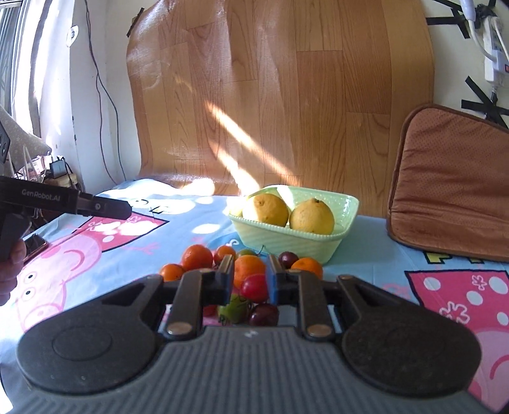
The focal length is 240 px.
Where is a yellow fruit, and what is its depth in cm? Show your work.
Pixel: (311, 216)
Opposite edges: (292, 212), (334, 219)
Apparent size = √((334 - 292)² + (219 - 212)²) = 43 px
Actual size ≈ 6.1 cm
Depth = focal length × actual size / apparent size = 240 × 6.1 / 43 = 34.0 cm
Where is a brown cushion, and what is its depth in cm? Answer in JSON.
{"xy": [449, 191], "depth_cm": 35.1}
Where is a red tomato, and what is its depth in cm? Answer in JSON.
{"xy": [253, 289], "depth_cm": 21.2}
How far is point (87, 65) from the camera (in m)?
0.548
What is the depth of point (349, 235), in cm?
35.9
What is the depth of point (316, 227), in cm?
31.1
